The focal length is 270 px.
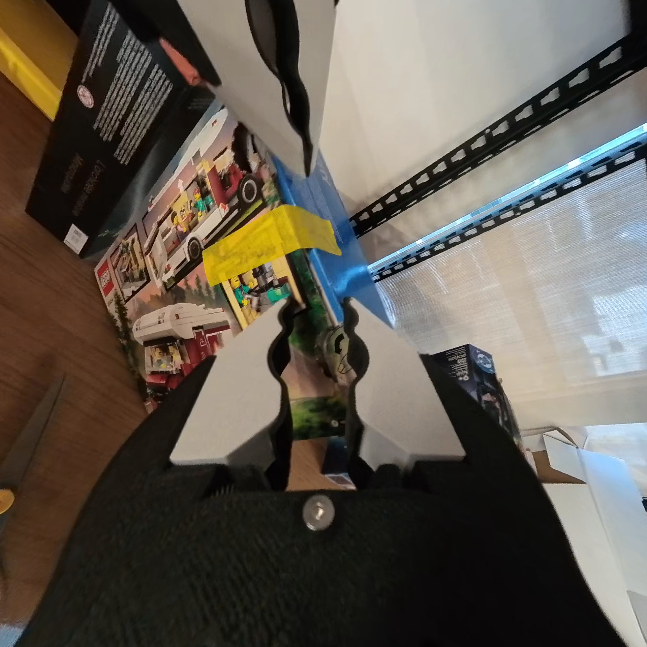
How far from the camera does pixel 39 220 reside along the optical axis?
0.877 ft

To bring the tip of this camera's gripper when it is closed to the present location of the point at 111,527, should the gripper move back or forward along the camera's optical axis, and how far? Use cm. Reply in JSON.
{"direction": "back", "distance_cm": 10.1}

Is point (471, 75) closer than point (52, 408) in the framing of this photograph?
No

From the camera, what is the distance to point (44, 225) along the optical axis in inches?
10.64

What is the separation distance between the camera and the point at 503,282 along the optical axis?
0.565 metres

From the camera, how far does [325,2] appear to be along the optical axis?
4.09 inches

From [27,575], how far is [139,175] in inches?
12.17

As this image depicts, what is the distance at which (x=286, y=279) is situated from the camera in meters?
0.156

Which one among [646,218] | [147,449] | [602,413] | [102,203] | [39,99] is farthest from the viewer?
[602,413]

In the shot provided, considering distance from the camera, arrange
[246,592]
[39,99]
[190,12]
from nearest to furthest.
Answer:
[246,592] < [190,12] < [39,99]

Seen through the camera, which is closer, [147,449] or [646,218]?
[147,449]

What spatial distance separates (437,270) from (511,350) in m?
0.294

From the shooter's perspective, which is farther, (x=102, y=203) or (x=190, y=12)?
(x=102, y=203)

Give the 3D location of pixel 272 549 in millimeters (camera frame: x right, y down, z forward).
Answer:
(-9, 38, 46)

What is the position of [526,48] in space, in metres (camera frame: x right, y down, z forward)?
(0.267, -0.362, 0.357)

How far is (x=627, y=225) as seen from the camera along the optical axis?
1.471 feet

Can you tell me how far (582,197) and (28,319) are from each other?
0.743m

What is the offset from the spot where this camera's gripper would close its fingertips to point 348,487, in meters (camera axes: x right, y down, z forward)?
(0.044, 0.293, 0.310)

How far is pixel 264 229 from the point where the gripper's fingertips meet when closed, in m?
0.053

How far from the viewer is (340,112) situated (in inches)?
17.98

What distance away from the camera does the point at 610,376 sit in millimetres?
641

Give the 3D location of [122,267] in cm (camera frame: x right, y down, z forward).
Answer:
(-18.9, -5.3, 25.5)

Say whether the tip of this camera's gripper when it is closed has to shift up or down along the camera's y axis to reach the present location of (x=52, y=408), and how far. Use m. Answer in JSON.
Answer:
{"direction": "down", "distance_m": 0.086}

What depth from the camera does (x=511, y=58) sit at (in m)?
0.366

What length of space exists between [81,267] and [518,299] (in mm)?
735

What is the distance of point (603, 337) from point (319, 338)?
2.431 ft
